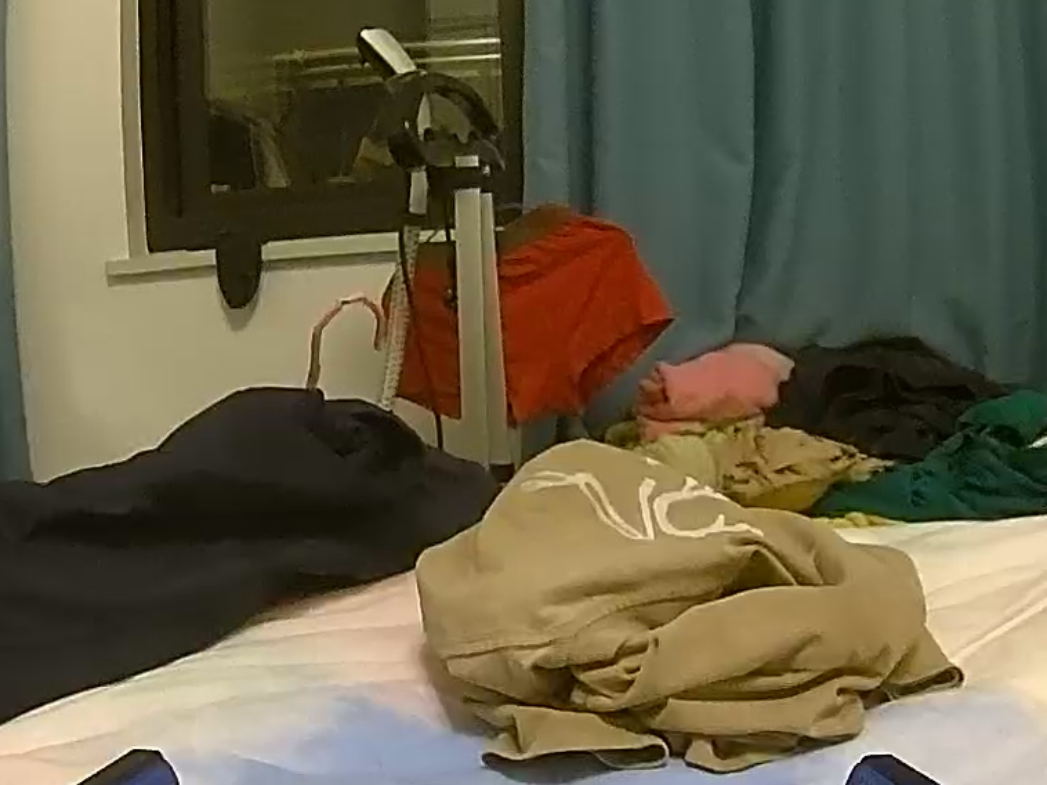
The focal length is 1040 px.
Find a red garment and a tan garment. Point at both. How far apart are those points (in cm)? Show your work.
Red garment: pixel (578, 297), depth ≈ 137.7 cm
Tan garment: pixel (625, 615), depth ≈ 49.5 cm
Offset across the image ≈ 33.9 cm
Depth offset = 137.7 − 49.5 = 88.2 cm
Straight-line distance = √(offset across the image² + depth offset²) = √(33.9² + 88.2²) = 94.5 cm
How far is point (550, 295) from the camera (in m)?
1.376
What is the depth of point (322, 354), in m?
1.762
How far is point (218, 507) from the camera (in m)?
0.623
